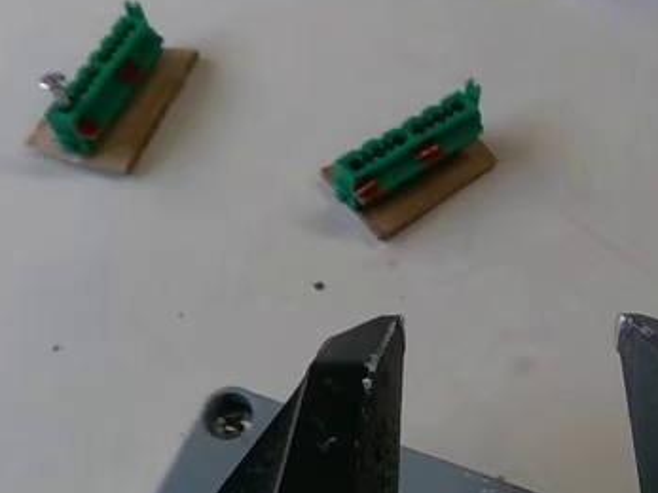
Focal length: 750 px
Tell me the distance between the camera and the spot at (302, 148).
About 222 mm.
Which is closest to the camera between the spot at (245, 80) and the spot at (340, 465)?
The spot at (340, 465).
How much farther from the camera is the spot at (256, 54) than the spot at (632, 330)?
Close to 151 mm.
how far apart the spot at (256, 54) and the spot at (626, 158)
It comes to 121 mm.
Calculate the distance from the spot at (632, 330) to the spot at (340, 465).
Close to 50 mm.
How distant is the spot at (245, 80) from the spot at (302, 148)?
About 34 mm apart.
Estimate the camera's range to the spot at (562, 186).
Somewhere near 210 mm.
